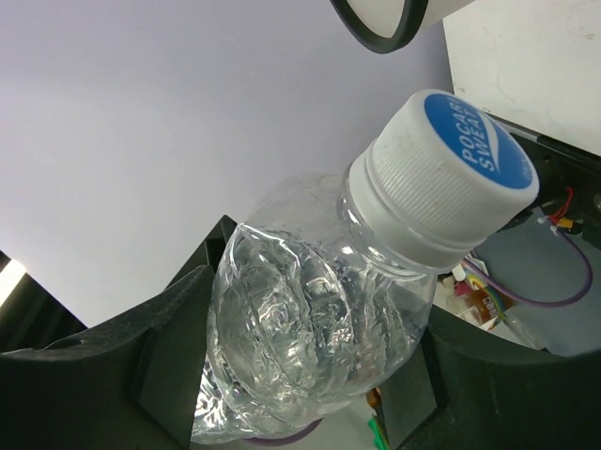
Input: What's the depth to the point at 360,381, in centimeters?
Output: 10.0 cm
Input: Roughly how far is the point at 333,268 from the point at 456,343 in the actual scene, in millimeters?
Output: 35 mm
